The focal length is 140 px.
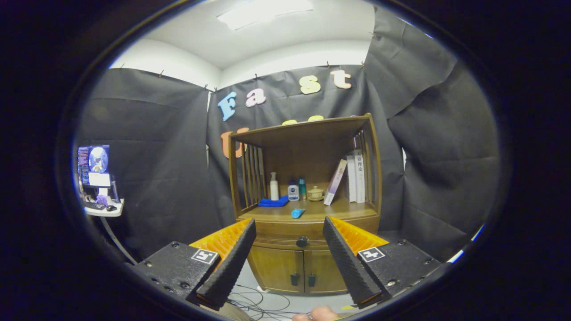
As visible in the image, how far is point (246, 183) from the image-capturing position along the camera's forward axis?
62.7cm

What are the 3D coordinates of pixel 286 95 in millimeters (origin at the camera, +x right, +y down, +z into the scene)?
(-29, -780, 1303)

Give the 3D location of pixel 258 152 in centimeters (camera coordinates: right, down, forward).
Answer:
(-18.4, -7.4, 85.2)

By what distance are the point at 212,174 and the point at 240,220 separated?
3.157ft

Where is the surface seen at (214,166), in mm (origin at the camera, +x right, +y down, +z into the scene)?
(-734, 36, 1277)

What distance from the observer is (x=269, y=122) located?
1.301 meters

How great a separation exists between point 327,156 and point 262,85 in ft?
4.078

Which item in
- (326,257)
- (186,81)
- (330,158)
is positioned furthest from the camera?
(186,81)

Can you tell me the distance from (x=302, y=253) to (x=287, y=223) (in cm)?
15.8

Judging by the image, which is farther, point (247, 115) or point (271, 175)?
point (247, 115)

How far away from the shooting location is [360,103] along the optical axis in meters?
1.086

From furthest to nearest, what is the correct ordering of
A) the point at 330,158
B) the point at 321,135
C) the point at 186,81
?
1. the point at 186,81
2. the point at 330,158
3. the point at 321,135

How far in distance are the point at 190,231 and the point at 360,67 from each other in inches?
100.62

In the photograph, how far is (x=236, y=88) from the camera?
1.437 metres

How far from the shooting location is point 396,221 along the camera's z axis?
861 mm

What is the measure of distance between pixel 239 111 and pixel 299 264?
1.537 meters

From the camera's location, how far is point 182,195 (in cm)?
94.1

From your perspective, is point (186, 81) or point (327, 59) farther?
point (327, 59)

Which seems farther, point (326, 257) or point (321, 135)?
point (321, 135)

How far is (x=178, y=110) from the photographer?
978 millimetres

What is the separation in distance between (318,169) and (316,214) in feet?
1.135

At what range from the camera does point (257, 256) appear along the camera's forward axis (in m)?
0.475

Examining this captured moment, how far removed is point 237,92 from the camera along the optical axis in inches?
55.72
